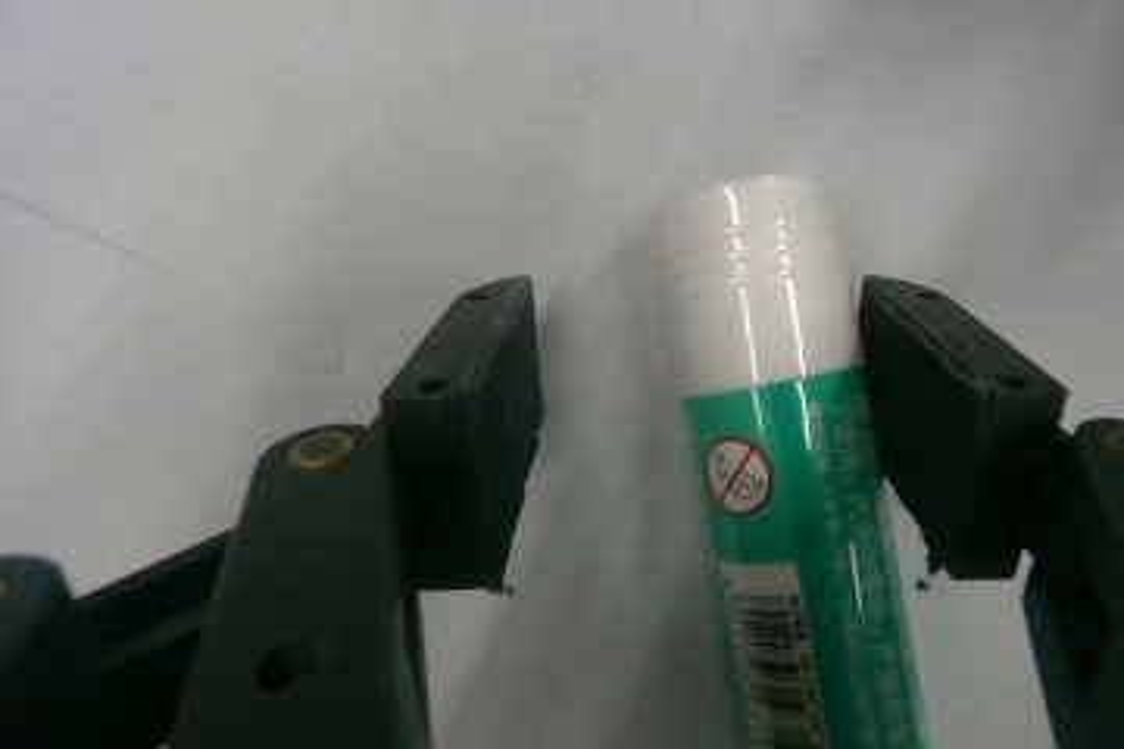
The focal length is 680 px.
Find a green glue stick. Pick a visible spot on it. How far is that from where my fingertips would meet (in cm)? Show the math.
Where the fingertips would meet: at (692, 346), depth ~ 10.8 cm
Green glue stick: at (760, 304), depth ~ 8.4 cm
Ahead = object depth - fingertip depth = 8.4 - 10.8 = -2.4 cm
Right of the fingertips ~ 0.7 cm
Down from the fingertips ~ -0.4 cm
Straight-line distance = sqrt(ahead**2 + right**2 + down**2) = sqrt((-2.4)**2 + 0.7**2 + (-0.4)**2) = 2.5 cm
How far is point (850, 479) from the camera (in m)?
0.084
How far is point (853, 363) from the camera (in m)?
0.083
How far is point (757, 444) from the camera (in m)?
0.084
